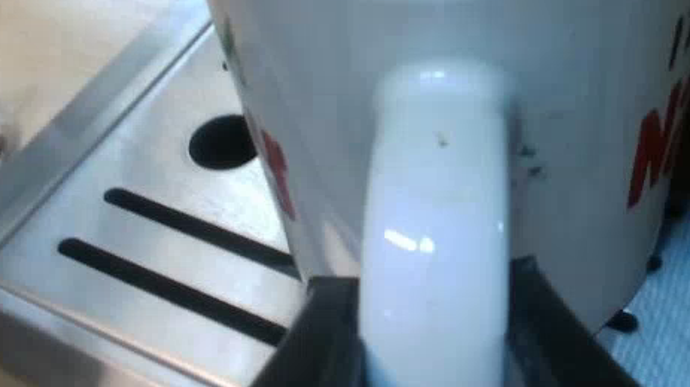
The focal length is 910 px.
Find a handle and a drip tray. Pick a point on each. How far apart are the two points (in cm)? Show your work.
Handle: at (432, 293), depth ≈ 9.4 cm
Drip tray: at (118, 289), depth ≈ 19.0 cm
Difference in the image plane ≈ 6.6 cm
Depth difference = 19.0 - 9.4 = 9.6 cm
Total distance = √(difference in the image plane² + depth difference²) = √(6.6² + 9.6²) = 11.6 cm
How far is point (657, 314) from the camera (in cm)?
17.9
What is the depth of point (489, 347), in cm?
9.4
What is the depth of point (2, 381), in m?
0.189
